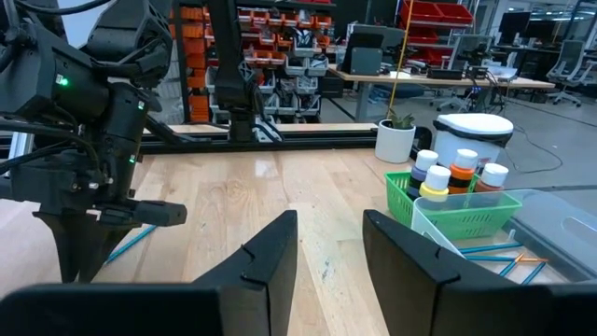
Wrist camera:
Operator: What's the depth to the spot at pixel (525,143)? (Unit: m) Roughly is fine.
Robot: Approx. 3.37 meters
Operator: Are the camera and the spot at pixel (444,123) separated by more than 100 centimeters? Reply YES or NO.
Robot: YES
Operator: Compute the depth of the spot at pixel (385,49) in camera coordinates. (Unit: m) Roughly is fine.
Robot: Approx. 2.35 meters
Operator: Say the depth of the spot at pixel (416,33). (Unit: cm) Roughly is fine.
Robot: Approx. 453 centimeters
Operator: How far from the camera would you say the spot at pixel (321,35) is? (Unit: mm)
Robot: Approx. 2114 millimeters
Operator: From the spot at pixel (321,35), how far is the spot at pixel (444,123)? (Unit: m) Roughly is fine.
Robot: Approx. 1.03 meters
